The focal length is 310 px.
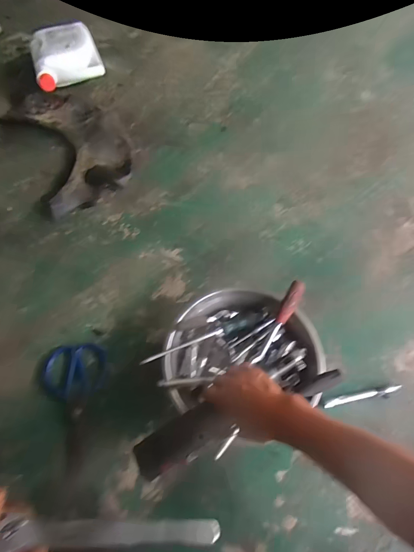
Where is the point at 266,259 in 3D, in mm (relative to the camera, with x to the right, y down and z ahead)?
(135, -38, 690)

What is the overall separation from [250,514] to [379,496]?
0.954 feet

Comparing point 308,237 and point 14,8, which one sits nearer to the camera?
point 308,237

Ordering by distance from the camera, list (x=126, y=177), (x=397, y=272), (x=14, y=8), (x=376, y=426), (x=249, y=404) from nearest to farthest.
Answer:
(x=249, y=404), (x=376, y=426), (x=397, y=272), (x=126, y=177), (x=14, y=8)

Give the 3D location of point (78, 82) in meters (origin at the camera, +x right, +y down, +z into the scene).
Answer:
(-0.435, -0.654, 1.034)

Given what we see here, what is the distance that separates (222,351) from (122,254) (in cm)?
33.4

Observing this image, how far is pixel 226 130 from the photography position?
36.91 inches

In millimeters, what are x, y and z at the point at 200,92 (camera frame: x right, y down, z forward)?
(-21, -620, 1030)

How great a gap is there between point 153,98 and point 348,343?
95.7 cm

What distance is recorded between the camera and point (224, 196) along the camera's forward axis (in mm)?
819

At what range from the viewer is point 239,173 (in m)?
0.86

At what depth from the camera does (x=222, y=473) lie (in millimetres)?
504

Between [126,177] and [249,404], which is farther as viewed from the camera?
[126,177]

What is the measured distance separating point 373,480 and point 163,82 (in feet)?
3.96

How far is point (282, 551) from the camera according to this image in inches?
18.22

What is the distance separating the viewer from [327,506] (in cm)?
49.6

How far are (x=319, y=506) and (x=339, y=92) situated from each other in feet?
3.82

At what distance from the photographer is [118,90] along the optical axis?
103.7 centimetres

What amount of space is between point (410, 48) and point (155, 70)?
98.7 centimetres

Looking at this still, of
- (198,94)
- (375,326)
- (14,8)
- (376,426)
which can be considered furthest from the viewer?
(14,8)

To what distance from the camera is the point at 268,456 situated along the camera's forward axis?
0.52 meters

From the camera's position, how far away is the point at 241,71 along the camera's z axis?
3.587 feet

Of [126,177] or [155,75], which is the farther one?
[155,75]
